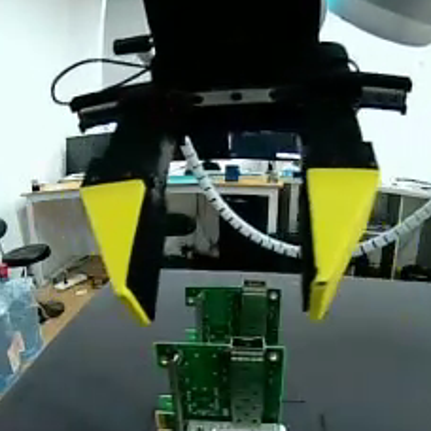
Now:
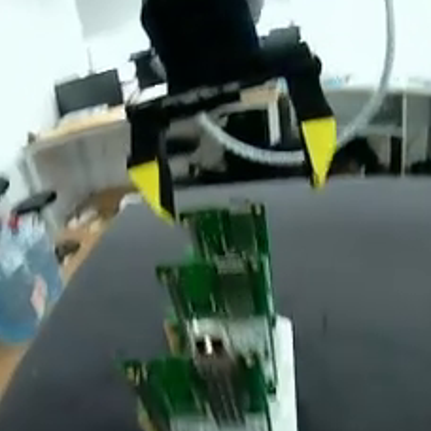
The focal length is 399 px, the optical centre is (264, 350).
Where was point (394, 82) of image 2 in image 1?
[394, 184]
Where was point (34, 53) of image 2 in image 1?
[54, 103]
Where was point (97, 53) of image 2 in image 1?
hidden
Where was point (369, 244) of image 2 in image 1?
[370, 346]
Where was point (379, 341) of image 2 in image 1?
out of view
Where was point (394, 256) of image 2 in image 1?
[395, 360]
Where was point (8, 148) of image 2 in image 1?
[10, 194]
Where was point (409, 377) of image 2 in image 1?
out of view
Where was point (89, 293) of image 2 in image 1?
[69, 360]
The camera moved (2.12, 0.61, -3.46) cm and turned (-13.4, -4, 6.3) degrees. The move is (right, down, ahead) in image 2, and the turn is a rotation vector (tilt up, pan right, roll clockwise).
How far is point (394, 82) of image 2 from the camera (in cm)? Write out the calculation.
Same point in image 1: (394, 184)
Lens distortion: too large to triangulate
Estimated depth ≈ 204.8 cm
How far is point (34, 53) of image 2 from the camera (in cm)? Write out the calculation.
Same point in image 1: (54, 103)
Lens distortion: too large to triangulate
Estimated depth ≈ 200.6 cm
